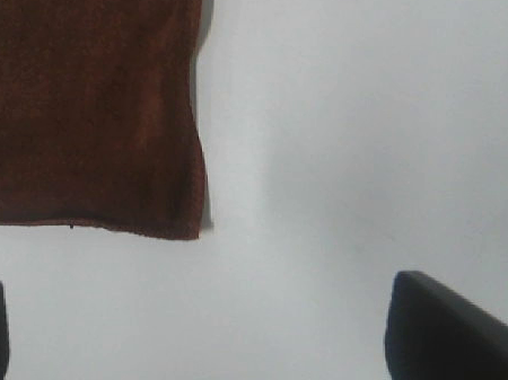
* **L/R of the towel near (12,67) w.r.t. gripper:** Left.
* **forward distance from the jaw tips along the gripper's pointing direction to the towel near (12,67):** 14.1 cm.
